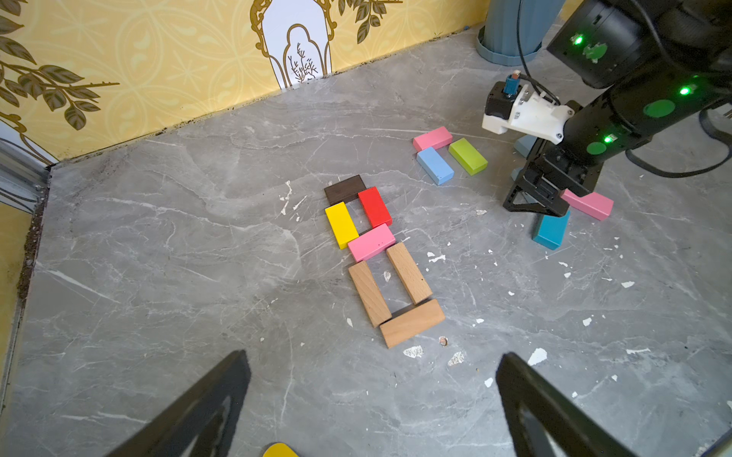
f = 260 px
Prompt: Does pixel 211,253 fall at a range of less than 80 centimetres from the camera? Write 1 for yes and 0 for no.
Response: 1

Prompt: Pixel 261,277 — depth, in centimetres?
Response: about 34.3 centimetres

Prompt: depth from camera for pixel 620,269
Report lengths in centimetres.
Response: about 32.6 centimetres

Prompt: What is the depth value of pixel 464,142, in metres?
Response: about 0.423 metres

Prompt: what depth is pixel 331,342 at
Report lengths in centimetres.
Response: about 30.2 centimetres

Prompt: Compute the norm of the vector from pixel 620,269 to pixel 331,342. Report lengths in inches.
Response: about 14.7 inches

